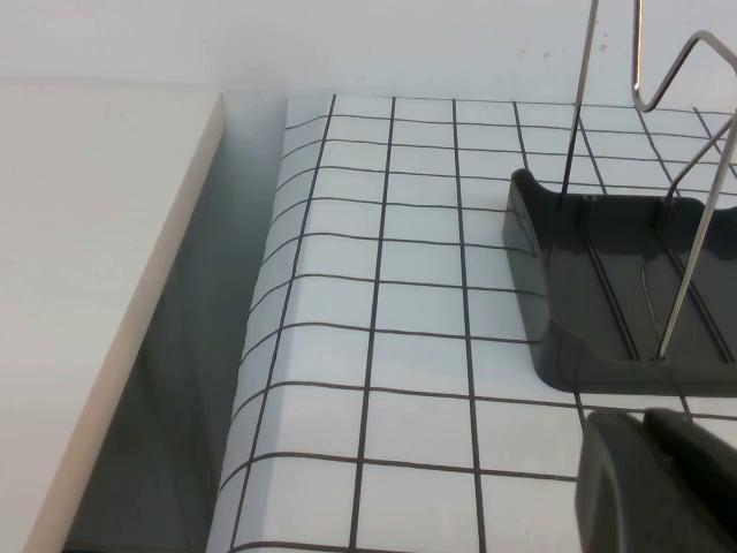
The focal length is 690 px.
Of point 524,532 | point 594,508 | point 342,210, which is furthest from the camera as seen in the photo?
point 342,210

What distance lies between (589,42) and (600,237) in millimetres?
197

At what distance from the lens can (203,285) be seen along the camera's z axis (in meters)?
0.701

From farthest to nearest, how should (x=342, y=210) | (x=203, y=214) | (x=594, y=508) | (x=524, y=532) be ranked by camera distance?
(x=203, y=214) → (x=342, y=210) → (x=524, y=532) → (x=594, y=508)

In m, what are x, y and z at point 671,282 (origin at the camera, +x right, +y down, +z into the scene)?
(0.185, -0.002, 0.422)

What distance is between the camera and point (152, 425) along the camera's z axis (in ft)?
2.651

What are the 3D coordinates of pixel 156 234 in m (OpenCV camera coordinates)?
(-0.127, -0.031, 0.425)

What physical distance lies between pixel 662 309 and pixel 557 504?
15.9 cm

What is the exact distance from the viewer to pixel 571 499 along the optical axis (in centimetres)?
30.5

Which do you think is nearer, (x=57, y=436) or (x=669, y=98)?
(x=57, y=436)

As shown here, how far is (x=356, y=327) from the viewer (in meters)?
0.380

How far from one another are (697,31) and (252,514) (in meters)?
0.513

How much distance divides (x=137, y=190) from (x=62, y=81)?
0.624 feet

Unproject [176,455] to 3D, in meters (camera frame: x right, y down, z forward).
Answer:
(-0.226, 0.205, 0.844)

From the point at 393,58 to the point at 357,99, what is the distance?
4.6 centimetres

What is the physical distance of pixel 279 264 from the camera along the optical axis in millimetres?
429

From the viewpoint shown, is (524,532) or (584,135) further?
(584,135)

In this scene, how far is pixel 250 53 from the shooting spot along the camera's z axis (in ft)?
1.861

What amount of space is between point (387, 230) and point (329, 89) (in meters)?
0.196

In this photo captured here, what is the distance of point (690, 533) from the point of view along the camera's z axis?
0.075 metres

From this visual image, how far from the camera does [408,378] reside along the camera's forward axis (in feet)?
1.159

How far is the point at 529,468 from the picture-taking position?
0.315 metres

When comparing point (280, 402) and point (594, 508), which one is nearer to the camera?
point (594, 508)
